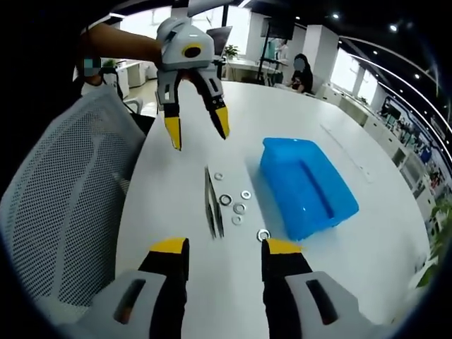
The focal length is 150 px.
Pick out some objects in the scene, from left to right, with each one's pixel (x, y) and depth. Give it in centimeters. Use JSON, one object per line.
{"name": "metal tweezers", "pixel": [216, 217], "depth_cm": 19.2}
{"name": "metal washer", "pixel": [225, 200], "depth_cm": 21.3}
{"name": "green potted plant", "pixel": [231, 51], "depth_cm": 226.2}
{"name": "metal washer", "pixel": [236, 219], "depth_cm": 19.2}
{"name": "metal washer", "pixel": [239, 208], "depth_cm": 20.6}
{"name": "metal washer", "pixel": [245, 194], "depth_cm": 22.4}
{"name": "blue plastic tray", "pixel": [311, 196], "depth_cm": 23.0}
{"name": "gray mesh chair", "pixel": [318, 82], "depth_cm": 177.6}

